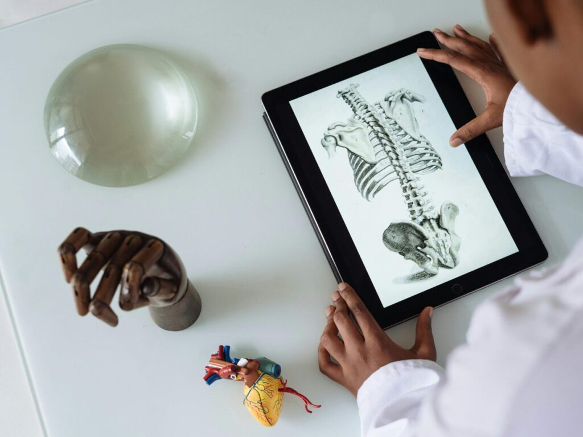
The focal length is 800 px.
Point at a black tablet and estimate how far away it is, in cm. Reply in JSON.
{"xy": [399, 180], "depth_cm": 98.8}
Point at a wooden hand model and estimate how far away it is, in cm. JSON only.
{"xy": [134, 276], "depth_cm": 77.7}
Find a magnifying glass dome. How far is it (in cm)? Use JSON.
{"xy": [120, 115], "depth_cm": 95.7}
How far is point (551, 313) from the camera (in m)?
0.697
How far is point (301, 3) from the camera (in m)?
1.049
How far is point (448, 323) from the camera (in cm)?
97.9
